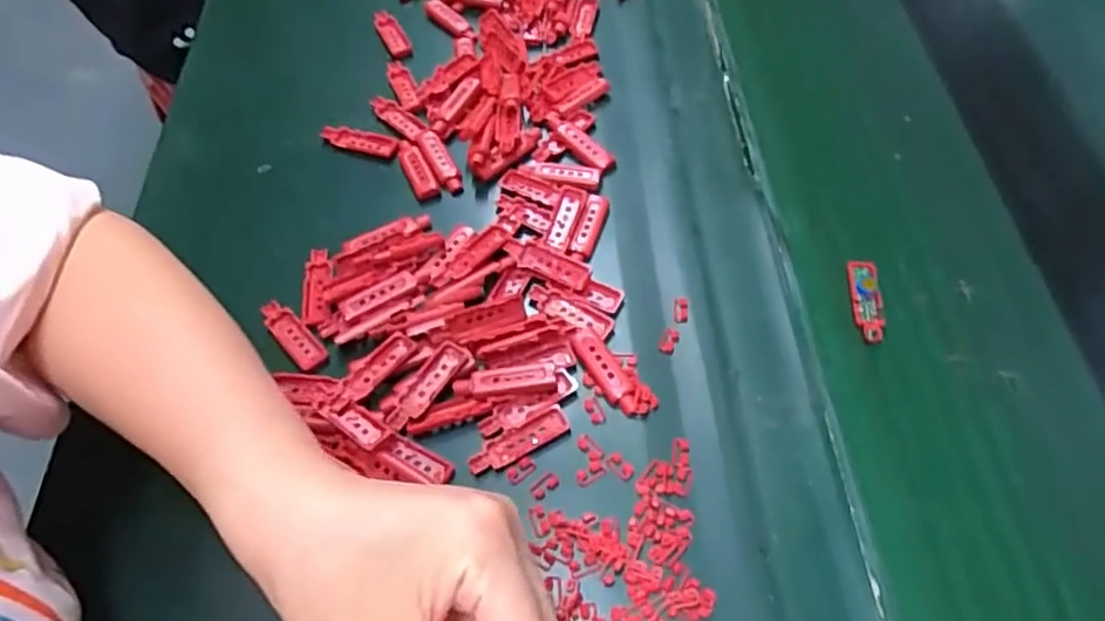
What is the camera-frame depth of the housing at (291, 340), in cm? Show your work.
Edges: (265, 304), (320, 366)
Actual span across the view ≈ 4.7 cm
Span in the image = √((320 - 265)² + (366 - 304)²) = 83 px
Focal length ≈ 690 px
Distance from the camera = focal length · actual span / span in the image = 690 · 4.7 / 83 = 39.1 cm
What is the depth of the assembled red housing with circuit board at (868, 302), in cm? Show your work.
Edges: (860, 260), (873, 344)
Actual span across the view ≈ 5.0 cm
Span in the image = √((873 - 860)² + (344 - 260)²) = 85 px
Distance from the camera = focal length · actual span / span in the image = 690 · 5.0 / 85 = 40.6 cm
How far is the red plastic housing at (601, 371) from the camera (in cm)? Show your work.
Edges: (574, 331), (623, 397)
Actual span across the view ≈ 4.5 cm
Span in the image = √((623 - 574)² + (397 - 331)²) = 82 px
Distance from the camera = focal length · actual span / span in the image = 690 · 4.5 / 82 = 37.9 cm
